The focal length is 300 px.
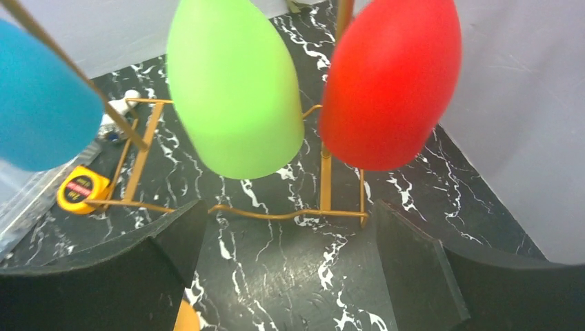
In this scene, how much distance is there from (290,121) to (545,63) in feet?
0.79

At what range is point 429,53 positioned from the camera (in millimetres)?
138

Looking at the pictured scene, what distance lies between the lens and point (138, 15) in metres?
0.46

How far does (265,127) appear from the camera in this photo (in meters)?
0.17

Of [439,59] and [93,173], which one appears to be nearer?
[439,59]

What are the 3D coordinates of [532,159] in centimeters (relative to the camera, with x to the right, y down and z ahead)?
(25.2, -0.9, 31.2)

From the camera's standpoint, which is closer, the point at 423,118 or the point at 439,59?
the point at 439,59

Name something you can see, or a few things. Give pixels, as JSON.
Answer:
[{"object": "wine glass rack", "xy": [323, 180]}]

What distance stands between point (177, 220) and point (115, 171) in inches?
14.60

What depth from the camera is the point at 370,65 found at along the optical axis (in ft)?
0.48

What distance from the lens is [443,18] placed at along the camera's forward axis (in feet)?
0.44

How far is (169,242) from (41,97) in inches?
6.50

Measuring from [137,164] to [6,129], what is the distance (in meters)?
0.18

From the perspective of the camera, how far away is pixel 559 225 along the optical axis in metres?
0.32

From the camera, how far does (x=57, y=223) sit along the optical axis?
0.39 m

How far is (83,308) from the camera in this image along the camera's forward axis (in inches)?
2.41

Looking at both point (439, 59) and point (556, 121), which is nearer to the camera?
point (439, 59)

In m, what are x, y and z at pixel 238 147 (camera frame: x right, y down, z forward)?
(-0.032, -0.013, 0.177)
